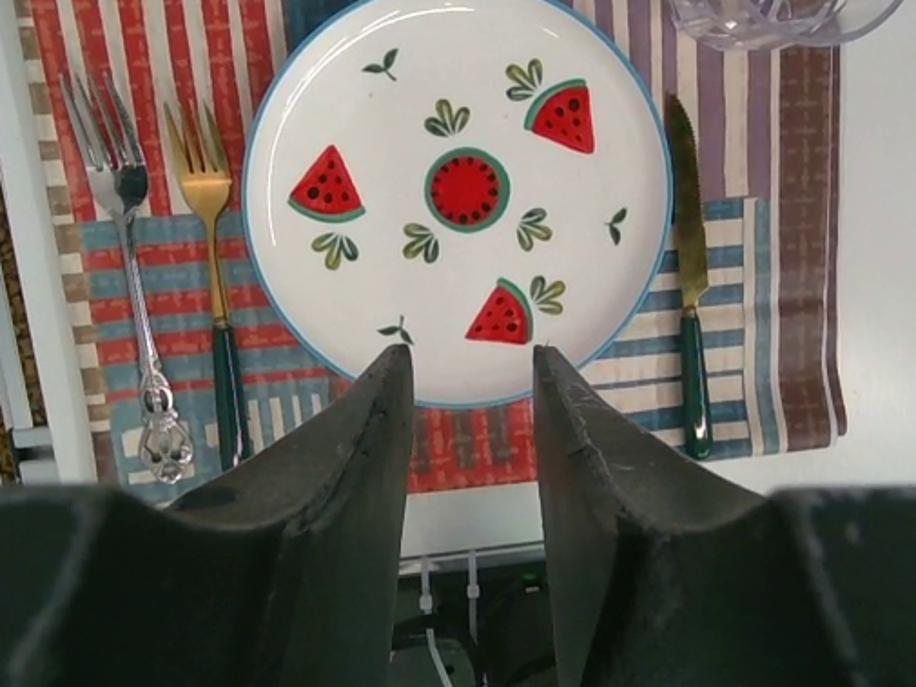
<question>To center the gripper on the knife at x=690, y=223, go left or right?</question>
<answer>right</answer>
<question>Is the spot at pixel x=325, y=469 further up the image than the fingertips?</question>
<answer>no</answer>
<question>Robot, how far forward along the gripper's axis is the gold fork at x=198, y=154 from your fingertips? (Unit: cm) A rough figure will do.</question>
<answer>18 cm</answer>
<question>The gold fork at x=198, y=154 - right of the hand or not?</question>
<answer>no</answer>
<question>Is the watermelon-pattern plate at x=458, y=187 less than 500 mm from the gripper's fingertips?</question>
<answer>yes</answer>
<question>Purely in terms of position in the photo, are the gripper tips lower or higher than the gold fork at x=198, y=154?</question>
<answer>lower</answer>
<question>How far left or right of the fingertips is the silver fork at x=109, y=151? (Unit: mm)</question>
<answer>170 mm left</answer>
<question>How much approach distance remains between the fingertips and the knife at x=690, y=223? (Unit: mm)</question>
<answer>175 mm</answer>
